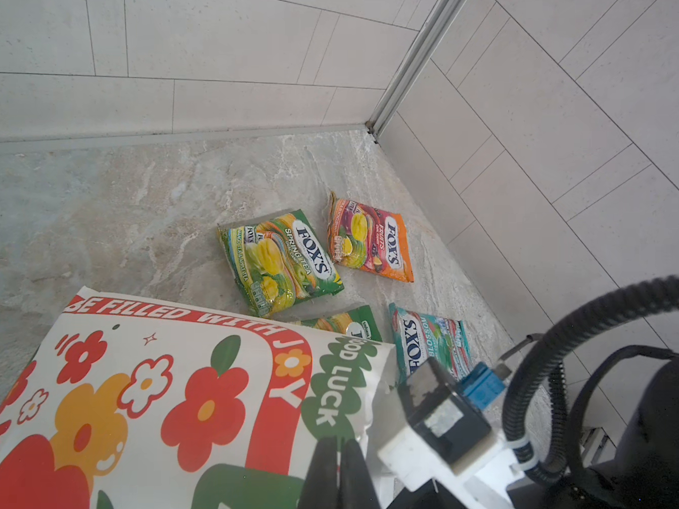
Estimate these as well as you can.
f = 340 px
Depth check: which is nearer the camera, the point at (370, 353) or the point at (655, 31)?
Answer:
the point at (370, 353)
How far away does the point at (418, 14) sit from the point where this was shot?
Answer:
~63.9 cm
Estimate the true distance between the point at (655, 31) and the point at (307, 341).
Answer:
~62.1 cm
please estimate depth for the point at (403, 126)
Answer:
~78.5 cm
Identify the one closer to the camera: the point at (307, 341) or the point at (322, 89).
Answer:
the point at (307, 341)
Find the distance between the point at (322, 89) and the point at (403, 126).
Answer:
~21.9 cm
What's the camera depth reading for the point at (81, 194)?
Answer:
~41.5 cm
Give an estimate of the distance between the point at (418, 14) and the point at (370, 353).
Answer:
~67.8 cm
